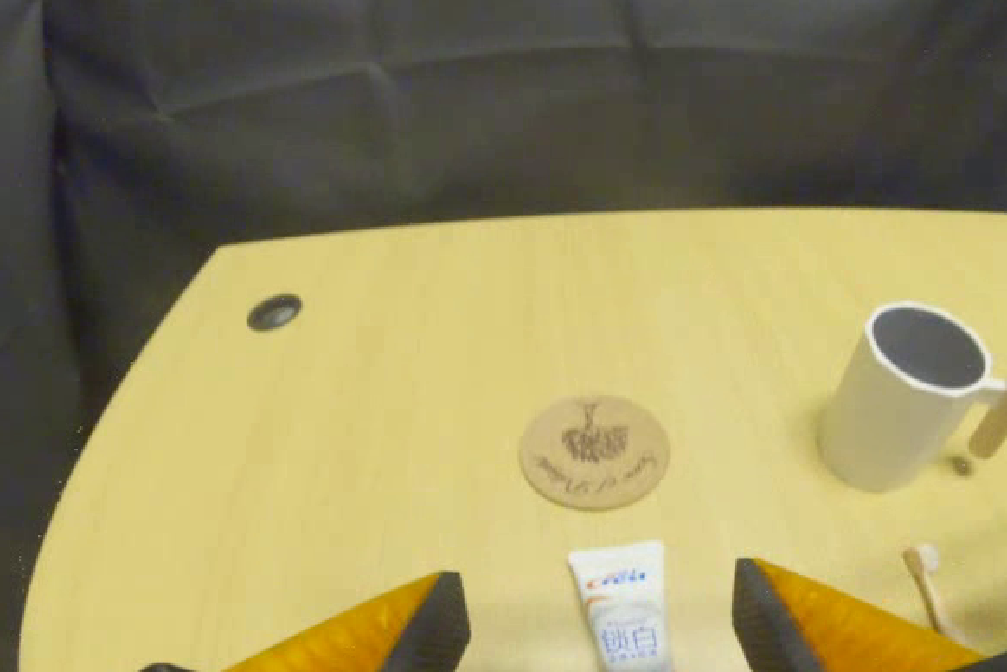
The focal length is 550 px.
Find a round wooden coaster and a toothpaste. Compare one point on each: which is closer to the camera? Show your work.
Round wooden coaster: at (597, 444), depth ~ 37.4 cm
Toothpaste: at (620, 574), depth ~ 27.0 cm
Compare the depths: 27.0 < 37.4
Closer to the camera: toothpaste
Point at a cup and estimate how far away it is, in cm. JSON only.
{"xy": [865, 430], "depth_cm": 30.0}
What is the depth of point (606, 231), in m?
0.593
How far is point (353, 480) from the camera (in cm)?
34.7
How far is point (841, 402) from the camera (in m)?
0.325
